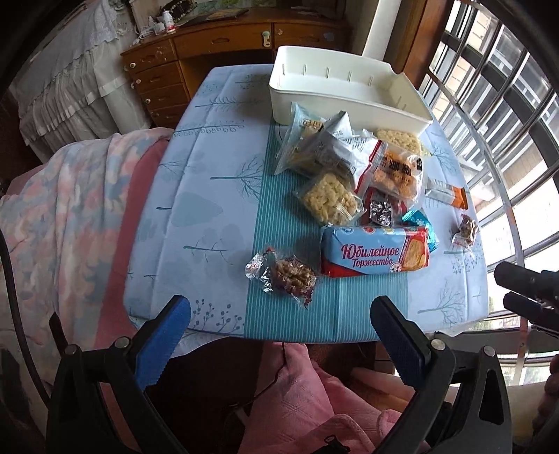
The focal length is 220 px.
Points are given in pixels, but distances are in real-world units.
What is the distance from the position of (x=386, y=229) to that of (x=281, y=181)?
0.571ft

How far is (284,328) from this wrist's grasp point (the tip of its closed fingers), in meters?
0.151

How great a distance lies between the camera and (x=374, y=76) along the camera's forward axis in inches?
15.99

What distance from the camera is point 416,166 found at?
0.278 meters

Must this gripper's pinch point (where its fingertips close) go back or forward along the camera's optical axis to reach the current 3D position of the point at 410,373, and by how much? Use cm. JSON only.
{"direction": "back", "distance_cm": 7.0}

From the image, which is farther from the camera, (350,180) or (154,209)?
(154,209)

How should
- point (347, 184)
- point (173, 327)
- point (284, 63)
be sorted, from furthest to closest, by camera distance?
point (284, 63)
point (347, 184)
point (173, 327)

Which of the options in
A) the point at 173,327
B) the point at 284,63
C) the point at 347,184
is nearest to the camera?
the point at 173,327

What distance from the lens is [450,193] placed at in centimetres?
30.6

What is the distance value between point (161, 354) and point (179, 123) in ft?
1.515

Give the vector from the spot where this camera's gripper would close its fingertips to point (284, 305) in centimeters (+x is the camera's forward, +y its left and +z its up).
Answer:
(13.7, -1.0, -5.4)

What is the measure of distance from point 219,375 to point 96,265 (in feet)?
2.452

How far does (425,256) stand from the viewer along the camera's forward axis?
24.5 cm

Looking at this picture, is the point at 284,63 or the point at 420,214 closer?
the point at 420,214

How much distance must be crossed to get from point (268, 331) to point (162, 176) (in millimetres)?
312

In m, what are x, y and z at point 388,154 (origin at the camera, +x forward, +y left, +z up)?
(0.286, -0.172, 0.129)

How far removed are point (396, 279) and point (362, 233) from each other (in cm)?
10.4

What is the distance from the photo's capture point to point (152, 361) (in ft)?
0.216

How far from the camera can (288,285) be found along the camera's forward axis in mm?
251

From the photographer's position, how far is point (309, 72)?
0.436m

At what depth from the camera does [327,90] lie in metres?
0.421

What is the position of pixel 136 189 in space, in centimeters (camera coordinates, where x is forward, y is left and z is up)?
(50.5, 40.0, 13.6)

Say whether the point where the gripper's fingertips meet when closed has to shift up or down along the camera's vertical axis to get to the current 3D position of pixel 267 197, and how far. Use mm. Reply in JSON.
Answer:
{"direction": "up", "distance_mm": 95}

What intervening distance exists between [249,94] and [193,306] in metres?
0.453

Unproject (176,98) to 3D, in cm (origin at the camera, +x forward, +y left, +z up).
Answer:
(98.9, 60.6, 83.3)

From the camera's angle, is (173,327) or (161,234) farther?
(161,234)

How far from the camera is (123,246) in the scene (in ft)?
1.515
